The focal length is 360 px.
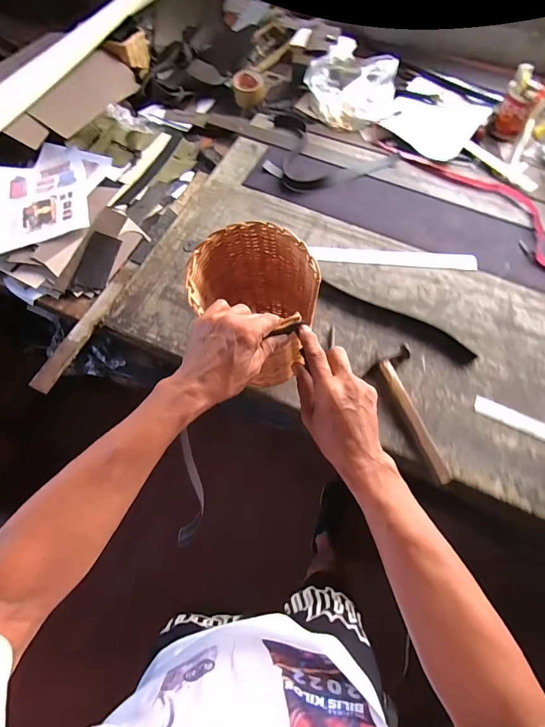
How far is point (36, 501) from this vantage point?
0.299 metres

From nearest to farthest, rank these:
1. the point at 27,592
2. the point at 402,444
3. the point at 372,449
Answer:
the point at 27,592, the point at 372,449, the point at 402,444

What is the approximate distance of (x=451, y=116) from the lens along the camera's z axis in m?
0.990

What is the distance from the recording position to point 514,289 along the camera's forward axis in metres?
0.768

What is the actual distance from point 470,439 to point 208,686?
0.533 metres

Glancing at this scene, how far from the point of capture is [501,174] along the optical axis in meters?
0.907

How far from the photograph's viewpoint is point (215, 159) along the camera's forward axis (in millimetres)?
979

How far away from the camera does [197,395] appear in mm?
337

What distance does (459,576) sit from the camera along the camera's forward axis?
0.314 meters

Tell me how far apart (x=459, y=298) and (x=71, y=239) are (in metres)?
0.865

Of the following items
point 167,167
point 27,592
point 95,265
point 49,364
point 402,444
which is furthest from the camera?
point 167,167

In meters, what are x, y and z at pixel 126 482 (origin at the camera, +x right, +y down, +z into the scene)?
(-0.129, 0.105, 0.322)

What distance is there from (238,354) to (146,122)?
1.007 m

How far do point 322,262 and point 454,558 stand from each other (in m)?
0.619

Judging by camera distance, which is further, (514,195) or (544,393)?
(514,195)

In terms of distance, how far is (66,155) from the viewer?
0.977m

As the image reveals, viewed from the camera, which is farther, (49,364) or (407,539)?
(49,364)

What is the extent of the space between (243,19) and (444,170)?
0.875 m

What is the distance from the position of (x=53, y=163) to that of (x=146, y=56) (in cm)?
51.1

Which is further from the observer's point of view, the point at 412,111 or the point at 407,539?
the point at 412,111

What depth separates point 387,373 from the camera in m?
0.661

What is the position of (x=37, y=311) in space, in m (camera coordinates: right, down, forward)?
(-0.796, -0.175, 1.229)

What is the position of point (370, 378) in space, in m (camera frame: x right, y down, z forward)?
(0.180, 0.027, 0.667)
